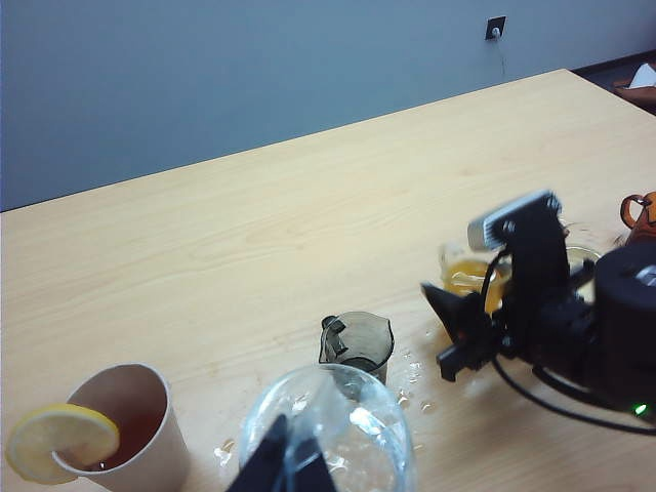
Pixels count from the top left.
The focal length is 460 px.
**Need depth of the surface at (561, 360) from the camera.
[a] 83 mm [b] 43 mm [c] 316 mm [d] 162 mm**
c

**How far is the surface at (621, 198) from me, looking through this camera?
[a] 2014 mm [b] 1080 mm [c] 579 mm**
c

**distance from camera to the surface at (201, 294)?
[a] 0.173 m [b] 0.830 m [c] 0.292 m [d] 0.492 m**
d

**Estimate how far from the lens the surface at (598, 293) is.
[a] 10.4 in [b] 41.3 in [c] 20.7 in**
a

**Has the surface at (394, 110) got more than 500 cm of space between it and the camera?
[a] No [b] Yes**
a

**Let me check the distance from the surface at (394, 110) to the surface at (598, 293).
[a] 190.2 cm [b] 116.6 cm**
a

